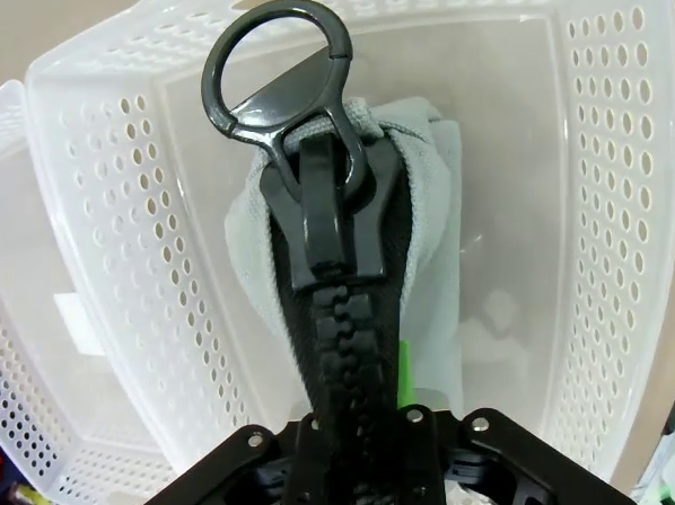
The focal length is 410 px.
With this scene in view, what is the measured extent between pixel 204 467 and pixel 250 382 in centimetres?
15.5

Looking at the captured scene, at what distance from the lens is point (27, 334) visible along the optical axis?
26.1 cm

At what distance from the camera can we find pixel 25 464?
0.243 metres

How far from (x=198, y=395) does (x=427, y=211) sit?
158mm

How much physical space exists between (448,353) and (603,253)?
3.19 inches

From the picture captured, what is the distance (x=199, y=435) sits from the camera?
19.3 centimetres

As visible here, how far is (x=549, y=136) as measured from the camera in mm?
163

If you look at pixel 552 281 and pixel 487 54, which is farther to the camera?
pixel 552 281

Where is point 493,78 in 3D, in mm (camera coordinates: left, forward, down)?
(-67, 157, -75)

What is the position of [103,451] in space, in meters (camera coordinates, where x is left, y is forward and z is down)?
(0.213, 0.297, 0.179)

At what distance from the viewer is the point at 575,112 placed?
0.149 m

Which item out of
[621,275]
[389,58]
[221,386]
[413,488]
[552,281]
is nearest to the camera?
[413,488]

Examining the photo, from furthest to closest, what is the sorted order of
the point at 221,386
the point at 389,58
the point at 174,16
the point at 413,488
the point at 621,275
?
the point at 221,386 → the point at 389,58 → the point at 621,275 → the point at 174,16 → the point at 413,488

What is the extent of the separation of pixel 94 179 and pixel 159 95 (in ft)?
0.189

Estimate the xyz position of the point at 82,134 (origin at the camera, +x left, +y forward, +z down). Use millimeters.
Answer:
(100, 135, -46)

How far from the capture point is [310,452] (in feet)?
0.298

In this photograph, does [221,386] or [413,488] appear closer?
[413,488]

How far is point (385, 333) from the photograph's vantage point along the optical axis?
9.1 centimetres

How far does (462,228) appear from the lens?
0.186 metres

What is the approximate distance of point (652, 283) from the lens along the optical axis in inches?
4.45

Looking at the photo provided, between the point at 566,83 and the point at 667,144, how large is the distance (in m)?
0.069

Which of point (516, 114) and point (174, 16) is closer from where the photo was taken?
point (174, 16)

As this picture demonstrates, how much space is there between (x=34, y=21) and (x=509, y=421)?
0.298 m
